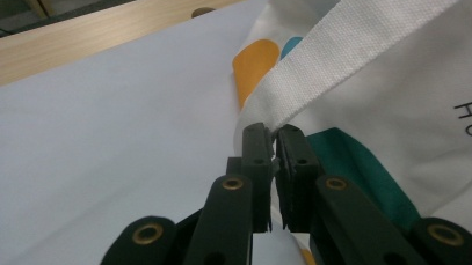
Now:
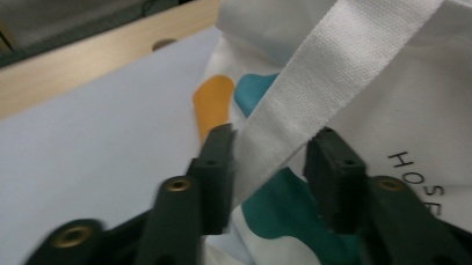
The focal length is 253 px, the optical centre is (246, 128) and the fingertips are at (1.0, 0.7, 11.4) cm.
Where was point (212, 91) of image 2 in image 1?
[255, 56]
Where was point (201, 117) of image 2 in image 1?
[241, 81]
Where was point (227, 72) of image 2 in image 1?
[272, 36]
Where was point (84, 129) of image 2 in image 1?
[126, 85]
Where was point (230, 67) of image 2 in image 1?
[275, 32]
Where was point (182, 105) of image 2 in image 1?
[222, 70]
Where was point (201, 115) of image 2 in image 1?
[241, 78]
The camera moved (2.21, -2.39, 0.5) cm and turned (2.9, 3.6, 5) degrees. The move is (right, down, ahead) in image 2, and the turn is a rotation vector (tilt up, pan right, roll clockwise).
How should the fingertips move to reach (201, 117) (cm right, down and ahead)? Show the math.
Match in image 1: (241, 81)
Lens distortion: small
With the camera's turn undone = (241, 81) rotated by (-2.9, -3.6, -5) degrees = (222, 95)
Shift in y = 95 - 117 = -22 px
Pixels from centre = 95 - 128 = -33 px
Depth = (focal length * move down - pixels from centre * move ahead) / shift = (253 * (-2.39) - (-33) * 0.5) / (-22) = (-604.67 - (-16.5)) / (-22) = -588.17 / (-22) = 26.7 cm
Right of the camera = (x - centre x) * depth / focal length = (201 - 246) * 26.7 / 253 = -4.7 cm
Down from the camera = (y - centre y) * depth / focal length = (117 - 128) * 26.7 / 253 = -1.2 cm
Offset = (right, down, depth) - fingertips = (-4.7, -1.2, 26.7) - (1.0, 0.7, 11.4) = (-5.7, -1.9, 15.3) cm
Would closing now pinch that exact spot? no
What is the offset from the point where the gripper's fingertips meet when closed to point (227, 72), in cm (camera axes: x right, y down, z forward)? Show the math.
Match in image 1: (272, 36)
Lens distortion: small
With the camera's turn undone = (272, 36) rotated by (-2.9, -3.6, -5) degrees = (248, 49)
Shift in y = 49 - 72 = -23 px
Pixels from centre = 49 - 128 = -79 px
Depth = (focal length * move down - pixels from centre * move ahead) / shift = (253 * (-2.39) - (-79) * 0.5) / (-23) = (-604.67 - (-39.5)) / (-23) = -565.17 / (-23) = 24.6 cm
Right of the camera = (x - centre x) * depth / focal length = (227 - 246) * 24.6 / 253 = -1.8 cm
Down from the camera = (y - centre y) * depth / focal length = (72 - 128) * 24.6 / 253 = -5.4 cm
Offset = (right, down, depth) - fingertips = (-1.8, -5.4, 24.6) - (1.0, 0.7, 11.4) = (-2.8, -6.1, 13.2) cm
Would closing now pinch that exact spot? no
